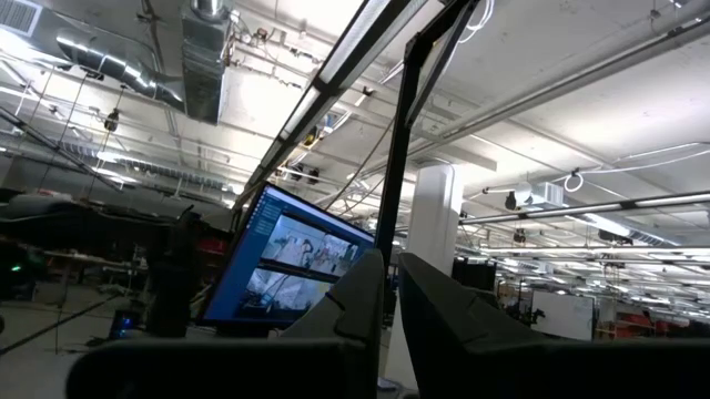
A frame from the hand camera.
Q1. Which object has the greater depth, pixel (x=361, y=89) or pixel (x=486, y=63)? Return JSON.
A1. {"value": "pixel (x=361, y=89)"}

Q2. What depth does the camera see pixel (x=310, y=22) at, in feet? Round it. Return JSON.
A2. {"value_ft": 5}

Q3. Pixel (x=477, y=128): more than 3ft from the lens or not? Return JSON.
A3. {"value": true}

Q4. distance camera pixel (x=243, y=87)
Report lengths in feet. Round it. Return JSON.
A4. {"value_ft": 8}

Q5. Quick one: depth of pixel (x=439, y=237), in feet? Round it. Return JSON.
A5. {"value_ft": 7}

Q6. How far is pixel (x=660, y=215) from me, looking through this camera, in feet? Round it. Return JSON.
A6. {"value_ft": 9}

